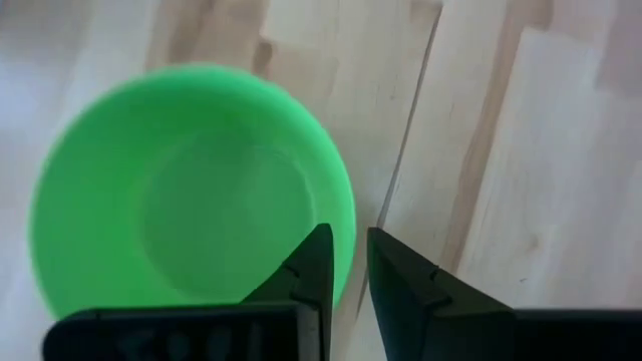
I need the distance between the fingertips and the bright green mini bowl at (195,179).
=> The Euclidean distance from the gripper fingertips to the bright green mini bowl at (195,179) is 0.094m.
